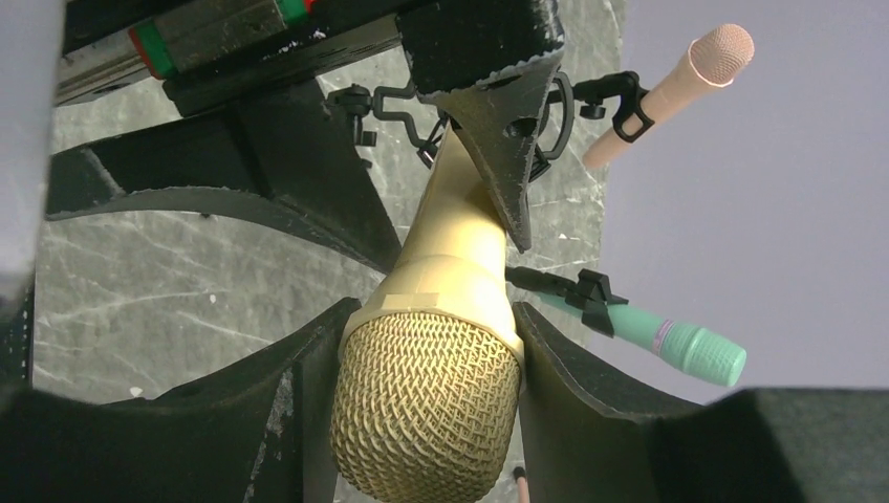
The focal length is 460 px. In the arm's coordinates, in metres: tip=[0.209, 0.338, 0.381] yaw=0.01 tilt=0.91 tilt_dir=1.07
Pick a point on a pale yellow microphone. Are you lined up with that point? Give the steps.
Pale yellow microphone: at (430, 350)
Going straight down, the gripper lands at: (255, 236)
Offset right in the image ≈ -0.025 m (measured in the arm's xy plane; from this camera angle, the point appears right of the landing spot)
Offset up in the image ≈ 0.002 m
Image right, in the arm's axes = (cos(yaw), sin(yaw)) = (cos(0.01), sin(0.01)) = (1.000, 0.010)
Image up, in the arm's axes = (-sin(yaw), cos(yaw)) = (-0.010, 1.000)
Move = offset right × image right + offset up × image up = -0.025 × (1.000, 0.010) + 0.002 × (-0.010, 1.000) = (-0.025, 0.002) m
Goal = tip + move = (0.209, 0.338) + (-0.025, 0.002) = (0.184, 0.340) m
Length of the move = √((-0.025)² + 0.002²) = 0.025 m
Lined up (within 0.02 m)? 0.025 ≥ 0.02, so no
